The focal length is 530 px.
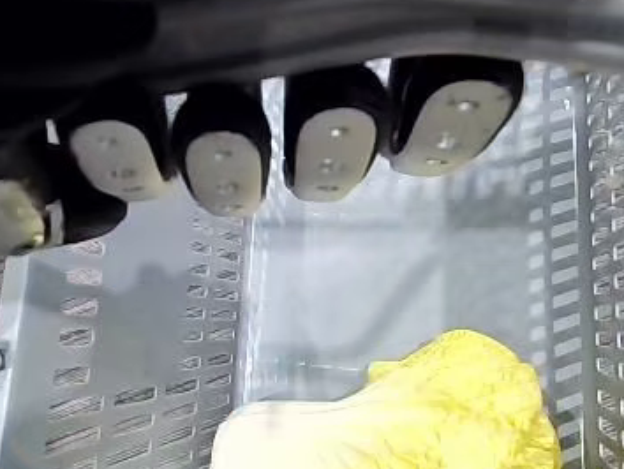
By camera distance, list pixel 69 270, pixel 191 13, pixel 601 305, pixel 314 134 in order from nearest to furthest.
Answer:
pixel 191 13
pixel 314 134
pixel 69 270
pixel 601 305

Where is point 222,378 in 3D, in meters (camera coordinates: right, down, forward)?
(-0.056, 0.090, 0.331)

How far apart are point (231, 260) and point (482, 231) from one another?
5.81 inches

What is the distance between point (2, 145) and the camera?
6.4 centimetres

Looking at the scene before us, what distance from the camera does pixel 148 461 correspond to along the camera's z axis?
0.866 feet

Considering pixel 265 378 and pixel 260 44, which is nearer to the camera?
pixel 260 44

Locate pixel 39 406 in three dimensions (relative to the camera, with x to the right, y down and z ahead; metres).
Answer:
(-0.106, 0.068, 0.196)

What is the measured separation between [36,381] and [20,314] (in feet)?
0.097

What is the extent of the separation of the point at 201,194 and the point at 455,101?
0.136 feet

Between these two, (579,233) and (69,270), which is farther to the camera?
(579,233)

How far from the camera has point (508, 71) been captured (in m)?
0.074

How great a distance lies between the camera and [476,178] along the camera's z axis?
1.096 feet

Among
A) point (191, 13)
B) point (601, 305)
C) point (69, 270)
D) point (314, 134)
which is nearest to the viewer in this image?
point (191, 13)

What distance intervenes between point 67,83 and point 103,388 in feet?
0.672

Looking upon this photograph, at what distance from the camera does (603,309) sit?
279mm

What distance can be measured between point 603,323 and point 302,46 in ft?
0.856

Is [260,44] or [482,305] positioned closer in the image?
[260,44]

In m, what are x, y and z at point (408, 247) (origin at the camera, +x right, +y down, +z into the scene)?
(0.056, 0.008, 0.338)

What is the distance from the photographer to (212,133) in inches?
2.96

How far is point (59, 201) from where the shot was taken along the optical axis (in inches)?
3.38

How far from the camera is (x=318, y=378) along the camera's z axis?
33.9 cm

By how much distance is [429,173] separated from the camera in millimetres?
97

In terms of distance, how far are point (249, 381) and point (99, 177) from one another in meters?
0.286
